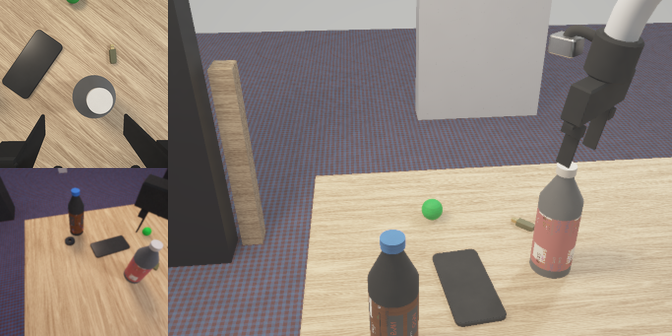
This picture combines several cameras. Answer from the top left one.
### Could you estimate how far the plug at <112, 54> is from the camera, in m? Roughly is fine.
roughly 0.35 meters

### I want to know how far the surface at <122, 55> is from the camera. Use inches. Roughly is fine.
roughly 14 inches

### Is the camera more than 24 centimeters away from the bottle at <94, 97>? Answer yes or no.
no

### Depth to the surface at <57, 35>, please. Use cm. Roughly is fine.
roughly 36 centimeters

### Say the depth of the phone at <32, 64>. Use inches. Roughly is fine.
roughly 14 inches

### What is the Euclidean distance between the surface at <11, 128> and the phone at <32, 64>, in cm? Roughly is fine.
roughly 17 centimeters

